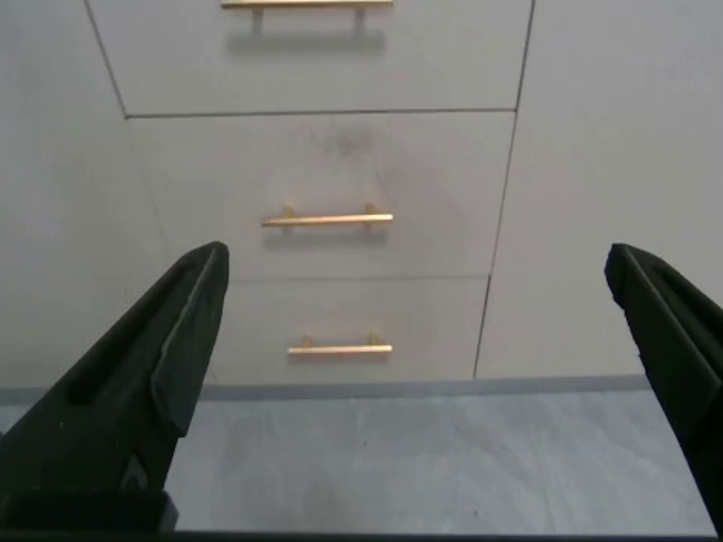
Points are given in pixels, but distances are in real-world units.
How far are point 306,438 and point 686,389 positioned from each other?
0.794 metres

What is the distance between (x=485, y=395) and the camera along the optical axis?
87.1 cm

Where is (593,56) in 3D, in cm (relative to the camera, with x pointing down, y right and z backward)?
(-22.2, 23.9, -50.1)

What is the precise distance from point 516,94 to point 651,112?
0.160m

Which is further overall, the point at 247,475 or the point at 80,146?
the point at 247,475

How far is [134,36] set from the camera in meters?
0.486

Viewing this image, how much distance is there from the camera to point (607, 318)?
0.770 metres

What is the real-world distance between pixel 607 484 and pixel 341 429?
427mm

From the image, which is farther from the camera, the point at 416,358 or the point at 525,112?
the point at 416,358

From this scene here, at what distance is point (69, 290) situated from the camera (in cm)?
71.8

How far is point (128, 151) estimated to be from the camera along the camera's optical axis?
568mm

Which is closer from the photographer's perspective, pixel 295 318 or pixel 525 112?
pixel 525 112

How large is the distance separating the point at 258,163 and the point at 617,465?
708 mm

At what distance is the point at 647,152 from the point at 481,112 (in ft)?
0.701

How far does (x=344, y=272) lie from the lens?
69.4 centimetres

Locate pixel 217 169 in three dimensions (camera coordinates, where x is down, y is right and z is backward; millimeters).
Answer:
(-117, -167, -585)

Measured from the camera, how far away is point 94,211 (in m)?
0.623

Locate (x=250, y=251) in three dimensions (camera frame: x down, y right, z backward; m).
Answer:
(-0.026, -0.145, -0.666)

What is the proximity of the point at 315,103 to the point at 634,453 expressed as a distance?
0.726 metres

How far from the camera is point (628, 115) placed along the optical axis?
54.5 centimetres

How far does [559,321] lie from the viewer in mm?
774
